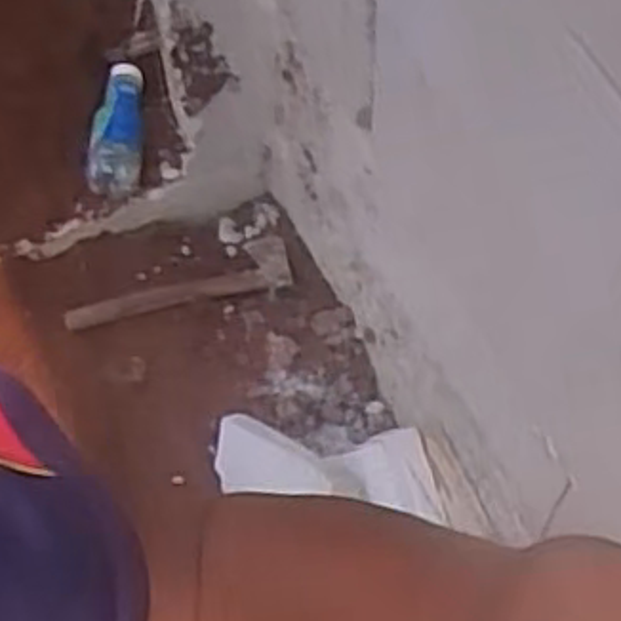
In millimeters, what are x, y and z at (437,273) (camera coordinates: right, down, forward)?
(132, -38, 1166)

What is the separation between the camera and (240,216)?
4.844 ft

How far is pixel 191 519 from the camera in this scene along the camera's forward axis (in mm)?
340

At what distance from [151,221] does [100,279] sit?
9.7 centimetres

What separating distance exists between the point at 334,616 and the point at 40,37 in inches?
50.21

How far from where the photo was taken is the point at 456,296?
116.5cm

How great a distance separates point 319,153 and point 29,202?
0.350 metres

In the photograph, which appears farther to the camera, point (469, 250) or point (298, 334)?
point (298, 334)

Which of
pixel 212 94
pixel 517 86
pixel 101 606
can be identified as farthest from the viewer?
pixel 212 94

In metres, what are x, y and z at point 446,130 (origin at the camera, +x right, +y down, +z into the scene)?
(0.125, -0.164, 1.037)

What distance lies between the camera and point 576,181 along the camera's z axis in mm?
1004

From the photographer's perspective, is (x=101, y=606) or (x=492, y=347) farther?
(x=492, y=347)

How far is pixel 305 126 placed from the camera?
4.117 ft

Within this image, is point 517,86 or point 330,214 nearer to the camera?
point 517,86

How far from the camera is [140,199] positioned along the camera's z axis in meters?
1.382

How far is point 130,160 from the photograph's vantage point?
134.6cm

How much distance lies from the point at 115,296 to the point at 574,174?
619 mm

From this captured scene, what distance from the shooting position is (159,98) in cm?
144.8

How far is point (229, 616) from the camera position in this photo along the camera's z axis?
0.305 m

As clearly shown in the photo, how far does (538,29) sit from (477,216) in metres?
0.213

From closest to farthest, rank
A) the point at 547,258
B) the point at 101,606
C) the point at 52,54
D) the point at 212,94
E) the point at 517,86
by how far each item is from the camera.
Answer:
the point at 101,606 → the point at 517,86 → the point at 547,258 → the point at 212,94 → the point at 52,54

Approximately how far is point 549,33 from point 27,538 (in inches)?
29.38

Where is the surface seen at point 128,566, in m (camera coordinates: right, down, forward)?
(-0.048, 0.069, 0.299)
